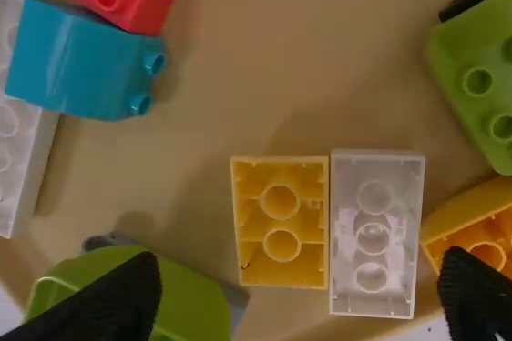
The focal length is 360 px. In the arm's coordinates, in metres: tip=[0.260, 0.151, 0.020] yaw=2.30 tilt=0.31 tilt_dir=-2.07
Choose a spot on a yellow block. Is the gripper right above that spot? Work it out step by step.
Yellow block: at (256, 233)
Going straight down, the gripper lands at: (310, 223)
Offset right in the picture ≈ -0.019 m
Offset up in the picture ≈ -0.005 m
Picture right, in the arm's axes = (cos(yaw), sin(yaw)) = (cos(2.30), sin(2.30)) = (-0.666, 0.746)
Picture up, in the arm's axes = (-sin(yaw), cos(yaw)) = (-0.746, -0.666)
Move = offset right * picture right + offset up * picture up = -0.019 * (-0.666, 0.746) + (-0.005) * (-0.746, -0.666) = (0.016, -0.011) m
New position = tip + move = (0.260, 0.151) + (0.016, -0.011) = (0.276, 0.140) m
Length of the move = sqrt(0.016^2 + (-0.011)^2) = 0.019 m
Lined up (within 0.02 m)? 0.019 < 0.02, so yes
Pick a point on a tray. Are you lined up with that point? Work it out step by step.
Tray: at (310, 28)
Going straight down, the gripper lands at: (310, 223)
Offset right in the picture ≈ -0.001 m
Offset up in the picture ≈ 0.068 m
Picture right, in the arm's axes = (cos(yaw), sin(yaw)) = (cos(2.30), sin(2.30)) = (-0.666, 0.746)
Picture up, in the arm's axes = (-sin(yaw), cos(yaw)) = (-0.746, -0.666)
Move = offset right * picture right + offset up * picture up = -0.001 * (-0.666, 0.746) + 0.068 * (-0.746, -0.666) = (-0.050, -0.046) m
New position = tip + move = (0.260, 0.151) + (-0.050, -0.046) = (0.210, 0.105) m
Length of the move = sqrt((-0.050)^2 + (-0.046)^2) = 0.068 m
Lined up (within 0.02 m)? 0.068 >= 0.02, so no
